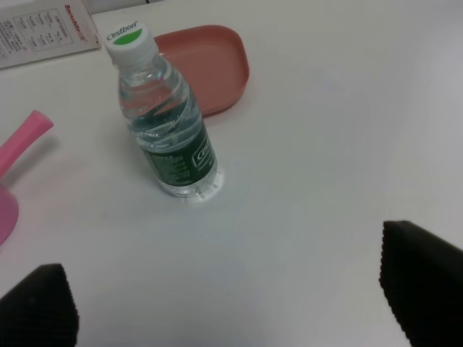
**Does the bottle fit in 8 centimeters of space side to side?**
yep

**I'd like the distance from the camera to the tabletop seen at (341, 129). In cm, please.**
39.9

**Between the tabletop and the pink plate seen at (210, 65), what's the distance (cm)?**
16.7

